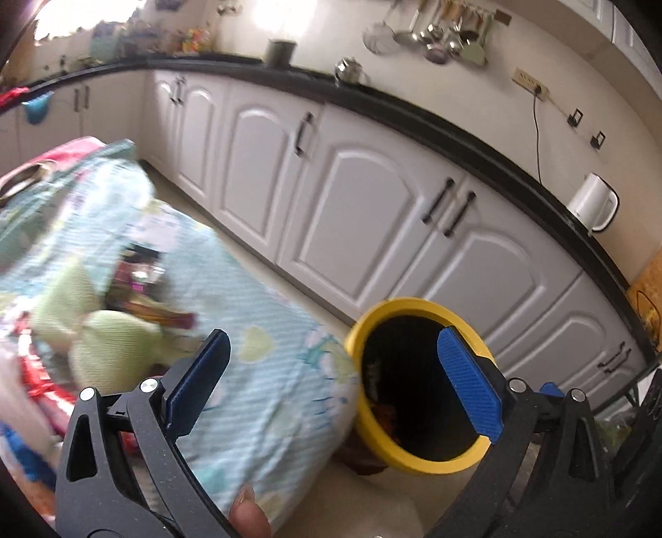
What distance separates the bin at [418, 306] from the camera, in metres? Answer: Close to 0.383 metres.
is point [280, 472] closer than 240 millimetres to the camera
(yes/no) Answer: yes
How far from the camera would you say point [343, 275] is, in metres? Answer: Roughly 0.792 metres.
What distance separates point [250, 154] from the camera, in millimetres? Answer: 759 millimetres or so.
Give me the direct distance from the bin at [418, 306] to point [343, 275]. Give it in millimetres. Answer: Somewhere around 422 millimetres.
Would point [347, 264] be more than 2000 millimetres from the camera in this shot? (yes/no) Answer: no
